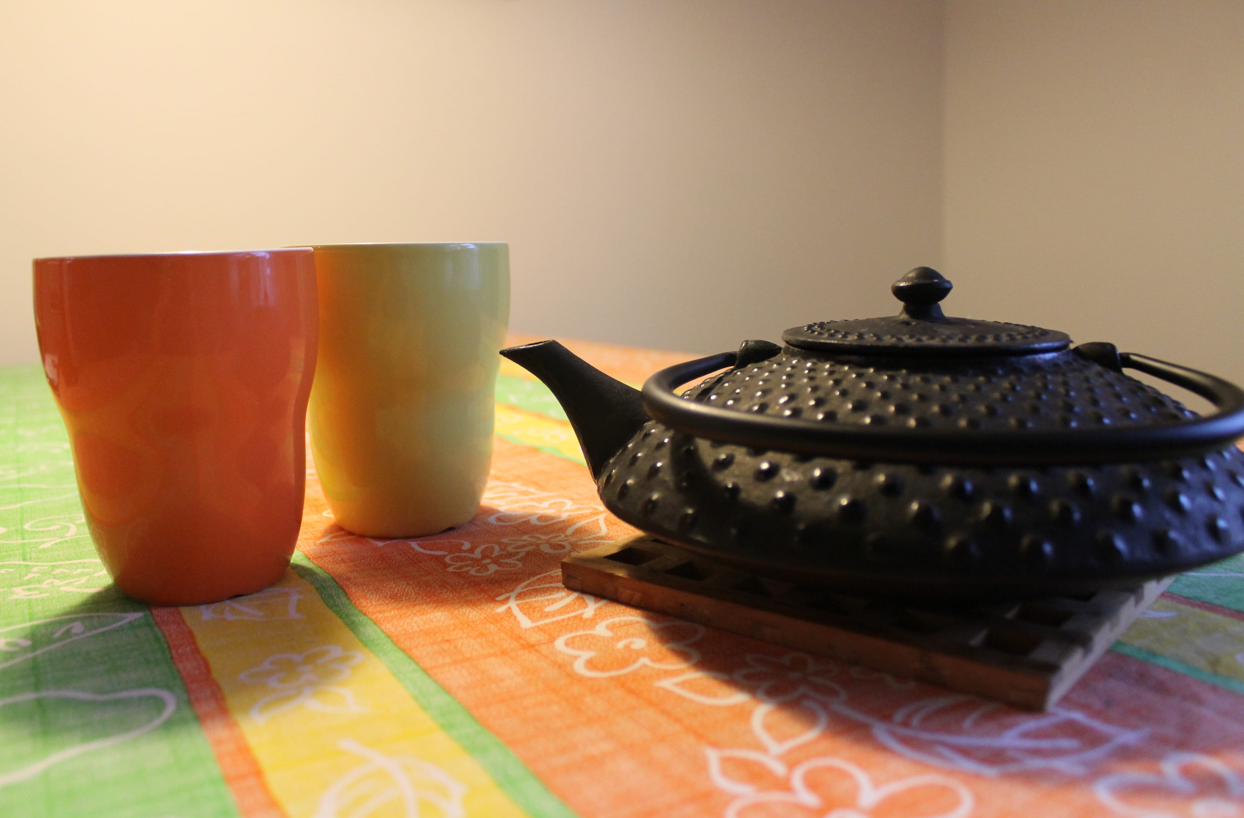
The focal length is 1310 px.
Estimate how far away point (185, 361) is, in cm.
37.0
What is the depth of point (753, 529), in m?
0.325
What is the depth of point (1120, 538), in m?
0.307
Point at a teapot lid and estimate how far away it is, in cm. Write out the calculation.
Pixel: (924, 330)
Edges: (788, 330), (1069, 337)
Apparent size = √((1069 − 788)² + (337 − 330)²) = 281 px
Real size ≈ 7.8 cm
Depth = focal length × real size ÷ apparent size = 1310 × 7.8 ÷ 281 = 36.4 cm
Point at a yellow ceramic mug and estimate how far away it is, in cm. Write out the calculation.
Pixel: (406, 382)
Edges: (391, 536), (420, 245)
Apparent size = √((420 − 391)² + (536 − 245)²) = 292 px
Real size ≈ 10.2 cm
Depth = focal length × real size ÷ apparent size = 1310 × 10.2 ÷ 292 = 45.8 cm
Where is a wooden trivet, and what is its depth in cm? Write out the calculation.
Pixel: (875, 629)
Edges: (561, 574), (1104, 649)
Apparent size = √((1104 − 561)² + (649 − 574)²) = 548 px
Real size ≈ 14.3 cm
Depth = focal length × real size ÷ apparent size = 1310 × 14.3 ÷ 548 = 34.2 cm
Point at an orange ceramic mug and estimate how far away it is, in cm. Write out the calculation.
Pixel: (184, 410)
Edges: (164, 256), (209, 599)
Apparent size = √((209 − 164)² + (599 − 256)²) = 346 px
Real size ≈ 10.1 cm
Depth = focal length × real size ÷ apparent size = 1310 × 10.1 ÷ 346 = 38.2 cm
